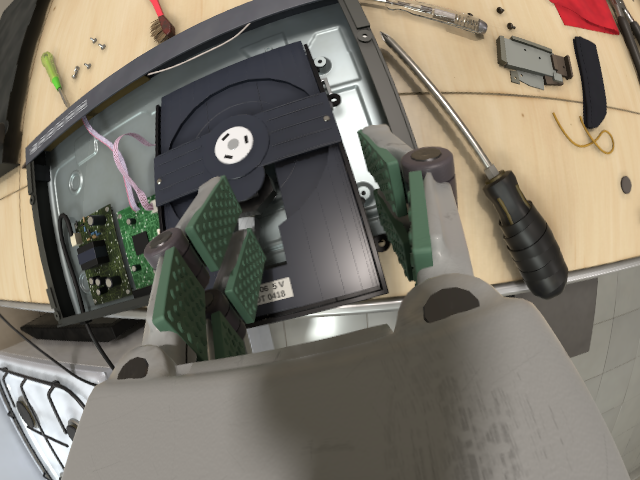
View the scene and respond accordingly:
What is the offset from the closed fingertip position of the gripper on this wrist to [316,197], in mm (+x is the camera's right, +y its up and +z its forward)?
(3, 14, 45)

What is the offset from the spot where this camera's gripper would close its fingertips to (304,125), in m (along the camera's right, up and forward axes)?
(-0.004, 0.060, 0.049)

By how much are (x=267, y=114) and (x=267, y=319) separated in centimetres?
12.8

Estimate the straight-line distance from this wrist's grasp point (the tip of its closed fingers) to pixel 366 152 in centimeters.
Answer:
3.6

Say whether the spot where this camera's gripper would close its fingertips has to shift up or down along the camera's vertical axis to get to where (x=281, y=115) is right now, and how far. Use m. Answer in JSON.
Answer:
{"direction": "up", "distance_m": 0.069}

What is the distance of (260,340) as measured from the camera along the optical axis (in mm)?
1000

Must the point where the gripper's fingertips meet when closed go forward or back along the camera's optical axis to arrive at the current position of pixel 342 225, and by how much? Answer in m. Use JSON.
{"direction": "forward", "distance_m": 0.040}

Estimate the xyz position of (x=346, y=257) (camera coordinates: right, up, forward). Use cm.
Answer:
(1.5, -1.0, 16.5)

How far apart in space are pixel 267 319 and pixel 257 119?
125mm

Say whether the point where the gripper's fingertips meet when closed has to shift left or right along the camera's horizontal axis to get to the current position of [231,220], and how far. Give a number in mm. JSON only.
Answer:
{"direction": "left", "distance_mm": 32}

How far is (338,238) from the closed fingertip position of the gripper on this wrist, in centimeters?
4.3

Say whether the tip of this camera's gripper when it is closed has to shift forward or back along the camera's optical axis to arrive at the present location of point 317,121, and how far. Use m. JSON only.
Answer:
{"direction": "forward", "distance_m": 0.048}

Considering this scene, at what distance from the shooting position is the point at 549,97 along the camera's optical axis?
7.70 inches

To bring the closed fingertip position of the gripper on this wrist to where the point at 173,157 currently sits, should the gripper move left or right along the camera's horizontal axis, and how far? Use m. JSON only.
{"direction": "left", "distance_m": 0.098}

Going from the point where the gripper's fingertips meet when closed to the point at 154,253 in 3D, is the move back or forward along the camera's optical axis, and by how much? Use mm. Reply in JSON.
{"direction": "back", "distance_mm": 43}

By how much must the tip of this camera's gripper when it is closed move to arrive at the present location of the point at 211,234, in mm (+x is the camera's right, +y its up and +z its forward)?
(-34, -8, -24)

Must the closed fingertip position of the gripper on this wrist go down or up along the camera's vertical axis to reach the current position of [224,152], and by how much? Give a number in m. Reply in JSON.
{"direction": "up", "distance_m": 0.045}

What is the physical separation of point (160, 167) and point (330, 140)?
12.2 centimetres

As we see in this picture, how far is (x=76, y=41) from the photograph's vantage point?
0.789 feet

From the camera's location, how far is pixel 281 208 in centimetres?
22.5
